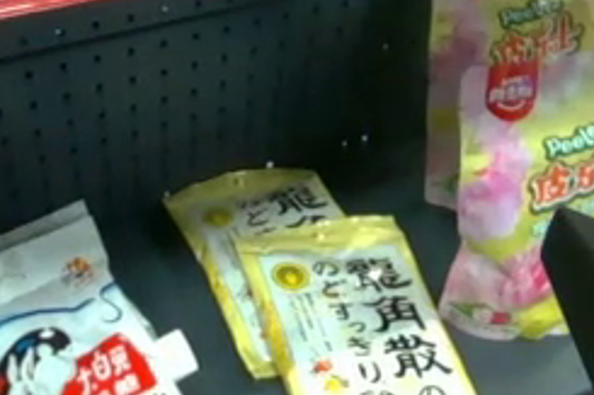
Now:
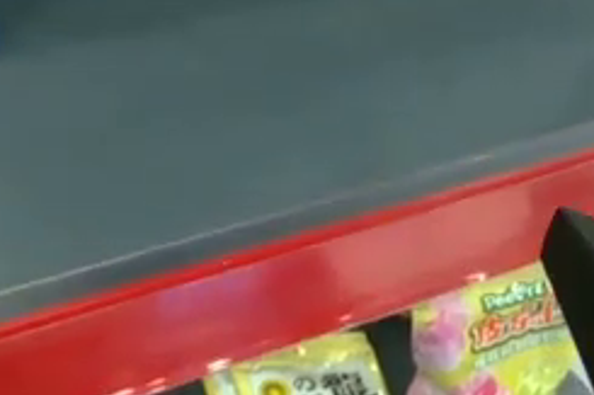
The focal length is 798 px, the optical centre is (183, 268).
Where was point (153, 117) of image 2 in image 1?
out of view
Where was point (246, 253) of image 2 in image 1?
out of view
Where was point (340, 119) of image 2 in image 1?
out of view
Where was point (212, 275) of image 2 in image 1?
out of view
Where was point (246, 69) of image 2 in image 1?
out of view
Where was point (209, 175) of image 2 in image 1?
out of view
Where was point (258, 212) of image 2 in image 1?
out of view
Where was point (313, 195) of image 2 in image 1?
out of view
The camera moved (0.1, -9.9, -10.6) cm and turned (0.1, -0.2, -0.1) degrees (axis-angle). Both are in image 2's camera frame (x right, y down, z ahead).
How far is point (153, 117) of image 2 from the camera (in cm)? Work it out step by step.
Match in image 1: out of view, so can't triangulate
Depth by eye ≈ 31.8 cm
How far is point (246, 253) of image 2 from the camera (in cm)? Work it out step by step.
Match in image 1: out of view, so can't triangulate
Depth by eye ≈ 26.9 cm
